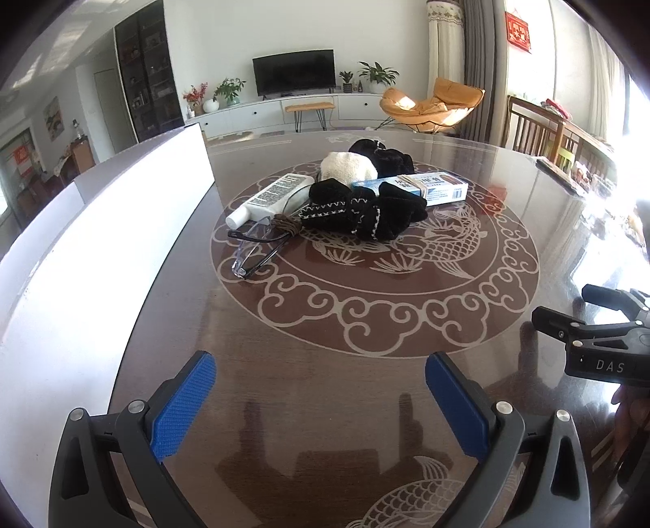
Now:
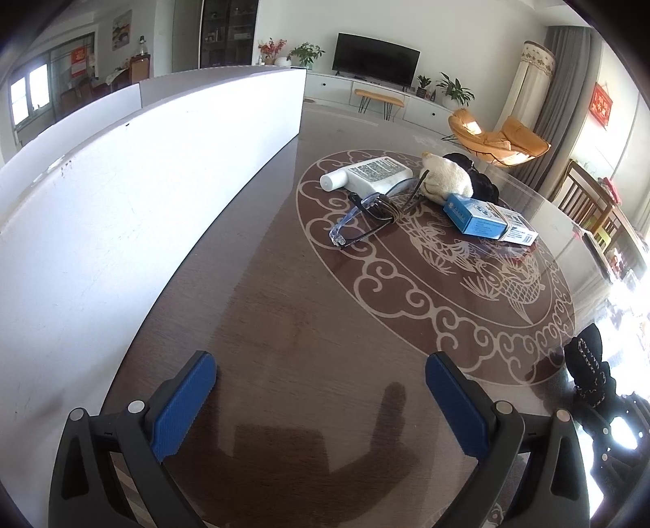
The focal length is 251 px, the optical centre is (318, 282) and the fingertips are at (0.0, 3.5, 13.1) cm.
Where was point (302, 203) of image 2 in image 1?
[215, 248]
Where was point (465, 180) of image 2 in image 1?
[364, 165]
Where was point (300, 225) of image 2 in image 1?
[213, 270]
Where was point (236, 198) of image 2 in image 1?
[166, 262]
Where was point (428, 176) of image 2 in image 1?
[324, 177]
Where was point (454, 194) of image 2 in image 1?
[354, 183]
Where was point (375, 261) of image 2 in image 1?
[277, 279]
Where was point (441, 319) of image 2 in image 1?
[348, 311]
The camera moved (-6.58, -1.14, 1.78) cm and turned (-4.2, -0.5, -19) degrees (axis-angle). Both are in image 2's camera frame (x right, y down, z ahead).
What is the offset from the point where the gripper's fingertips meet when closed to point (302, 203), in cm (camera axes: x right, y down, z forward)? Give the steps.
Same point in image 1: (215, 248)
Lens distortion: too large to triangulate
Estimated depth ≈ 20.6 cm
Right of the camera ≈ -1.3 cm
Down from the camera ≈ -6.8 cm
Offset = (right, down, depth) − fingertips = (-1.3, -6.8, 20.6) − (0.0, 3.5, 13.1) = (-1.3, -10.3, 7.5) cm
Would closing now pinch that exact spot? no
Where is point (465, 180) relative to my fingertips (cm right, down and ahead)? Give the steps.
Same point in image 1: (364, 165)
Lens distortion: too large to triangulate
Estimated depth ≈ 21.9 cm
Right of the camera ≈ 15.8 cm
Down from the camera ≈ -10.9 cm
Offset = (right, down, depth) − fingertips = (15.8, -10.9, 21.9) − (0.0, 3.5, 13.1) = (15.8, -14.4, 8.8) cm
Would closing now pinch that exact spot? no
